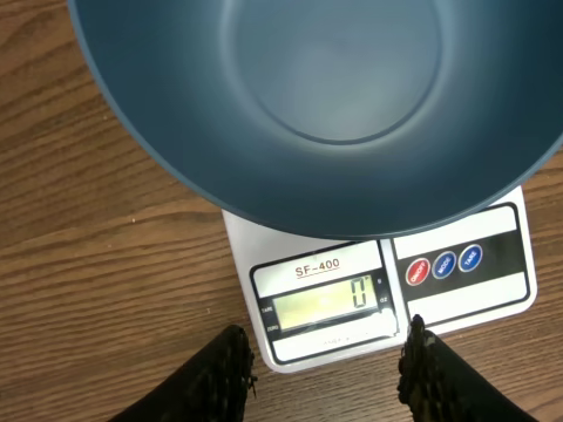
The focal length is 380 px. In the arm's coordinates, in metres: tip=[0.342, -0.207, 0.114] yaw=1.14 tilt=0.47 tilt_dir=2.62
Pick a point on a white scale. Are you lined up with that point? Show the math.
White scale: pixel (337, 292)
Going straight down, the gripper lands at: (323, 280)
Offset right in the picture ≈ 0.007 m
Offset up in the picture ≈ -0.006 m
Picture right, in the arm's axes = (cos(yaw), sin(yaw)) = (cos(1.14), sin(1.14)) = (0.418, 0.909)
Picture up, in the arm's axes = (-sin(yaw), cos(yaw)) = (-0.909, 0.418)
Move = offset right · picture right + offset up · picture up = 0.007 · (0.418, 0.909) + (-0.006) · (-0.909, 0.418) = (0.008, 0.004) m
New position = tip + move = (0.342, -0.207) + (0.008, 0.004) = (0.350, -0.203) m
Distance to move = √(0.008² + 0.004²) = 0.009 m
Lined up (within 0.02 m)? 0.009 < 0.02, so yes
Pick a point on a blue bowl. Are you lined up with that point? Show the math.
Blue bowl: pixel (352, 116)
Going straight down, the gripper lands at: (323, 280)
Offset right in the picture ≈ 0.012 m
Offset up in the picture ≈ 0.081 m
Picture right, in the arm's axes = (cos(yaw), sin(yaw)) = (cos(1.14), sin(1.14)) = (0.418, 0.909)
Picture up, in the arm's axes = (-sin(yaw), cos(yaw)) = (-0.909, 0.418)
Move = offset right · picture right + offset up · picture up = 0.012 · (0.418, 0.909) + 0.081 · (-0.909, 0.418) = (-0.069, 0.045) m
New position = tip + move = (0.342, -0.207) + (-0.069, 0.045) = (0.273, -0.162) m
Distance to move = √((-0.069)² + 0.045²) = 0.082 m
Lined up (within 0.02 m)? 0.082 ≥ 0.02, so no
